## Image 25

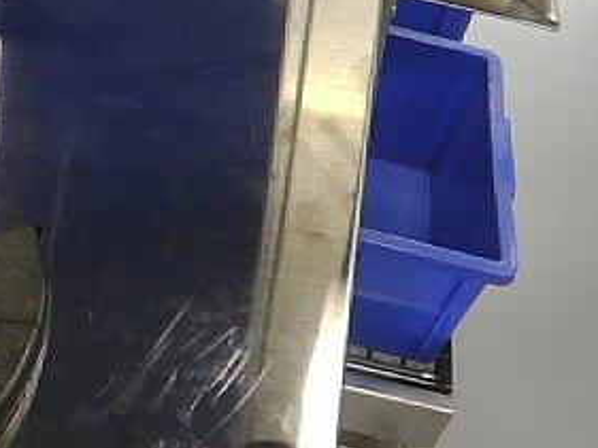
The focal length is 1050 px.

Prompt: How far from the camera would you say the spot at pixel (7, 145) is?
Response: 44.9 centimeters

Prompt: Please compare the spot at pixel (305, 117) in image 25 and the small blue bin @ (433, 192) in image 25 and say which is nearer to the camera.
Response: the spot at pixel (305, 117) in image 25

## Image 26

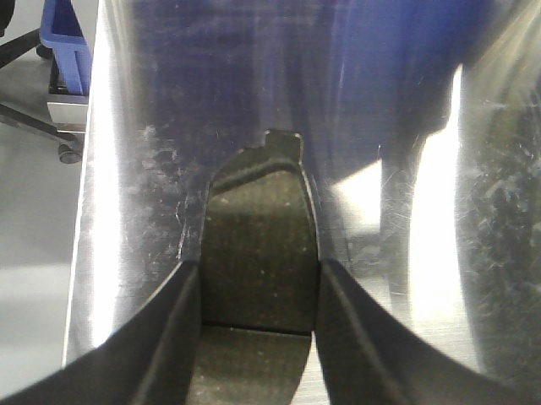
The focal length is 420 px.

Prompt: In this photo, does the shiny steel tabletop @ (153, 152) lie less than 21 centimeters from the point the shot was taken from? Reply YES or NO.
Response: NO

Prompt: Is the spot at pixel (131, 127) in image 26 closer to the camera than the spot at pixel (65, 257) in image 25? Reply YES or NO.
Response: YES

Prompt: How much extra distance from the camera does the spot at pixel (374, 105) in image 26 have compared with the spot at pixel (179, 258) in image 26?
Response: 6.4 centimeters

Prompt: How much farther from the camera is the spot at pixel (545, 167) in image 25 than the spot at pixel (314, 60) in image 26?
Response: 132.5 centimeters

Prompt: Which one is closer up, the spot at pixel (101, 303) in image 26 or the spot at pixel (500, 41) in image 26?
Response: the spot at pixel (101, 303) in image 26

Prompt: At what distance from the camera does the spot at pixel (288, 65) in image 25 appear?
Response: 50.8 centimeters

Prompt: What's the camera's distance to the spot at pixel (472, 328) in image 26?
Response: 27.7 centimeters

